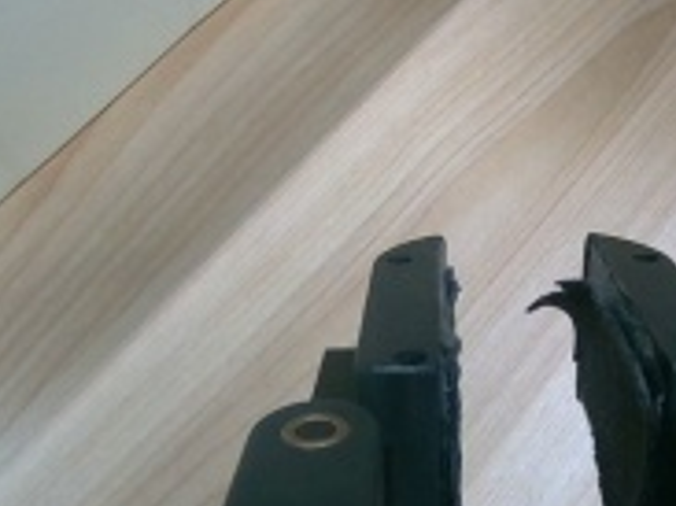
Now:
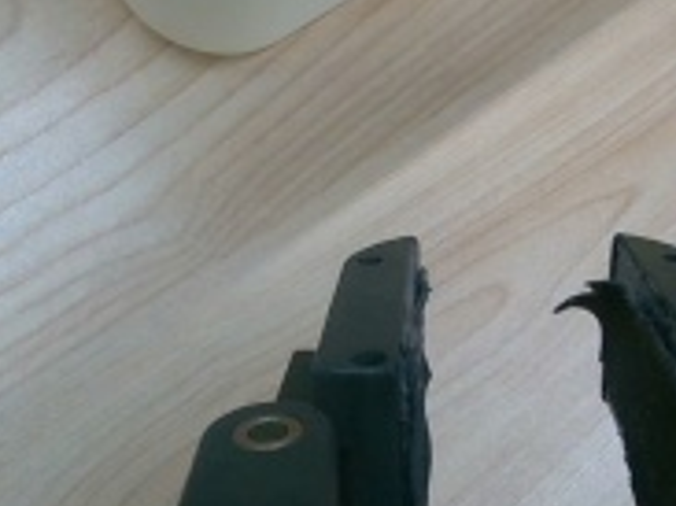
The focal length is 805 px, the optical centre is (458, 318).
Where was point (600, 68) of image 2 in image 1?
[313, 206]
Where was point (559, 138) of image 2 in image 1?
[276, 300]
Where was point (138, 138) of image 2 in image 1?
out of view
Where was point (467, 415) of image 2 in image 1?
out of view
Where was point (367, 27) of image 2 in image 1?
[28, 230]
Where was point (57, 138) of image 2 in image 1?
out of view
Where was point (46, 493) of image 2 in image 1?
out of view
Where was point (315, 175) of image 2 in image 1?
out of view
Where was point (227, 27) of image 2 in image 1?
out of view
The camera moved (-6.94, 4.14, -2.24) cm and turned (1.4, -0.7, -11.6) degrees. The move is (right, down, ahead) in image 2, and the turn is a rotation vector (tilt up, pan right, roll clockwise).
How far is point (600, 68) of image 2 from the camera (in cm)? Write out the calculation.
In image 1: (313, 206)
Lens distortion: small
Without the rotation = (313, 206) rotated by (-1.4, 0.7, 11.6) degrees = (347, 200)
Parallax in x = 347 - 600 = -253 px
Pixels from centre = 347 - 458 = -111 px
Depth = (focal length * move right - pixels from centre * move ahead) / parallax = (805 * (-6.94) - (-111) * (-2.24)) / (-253) = (-5586.7 - 248.64) / (-253) = -5835.34 / (-253) = 23.1 cm
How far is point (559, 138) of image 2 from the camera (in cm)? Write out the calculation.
In image 1: (276, 300)
Lens distortion: small
Without the rotation = (276, 300) rotated by (-1.4, 0.7, 11.6) degrees = (292, 284)
Parallax in x = 292 - 559 = -267 px
Pixels from centre = 292 - 458 = -166 px
Depth = (focal length * move right - pixels from centre * move ahead) / parallax = (805 * (-6.94) - (-166) * (-2.24)) / (-267) = (-5586.7 - 371.84) / (-267) = -5958.54 / (-267) = 22.3 cm
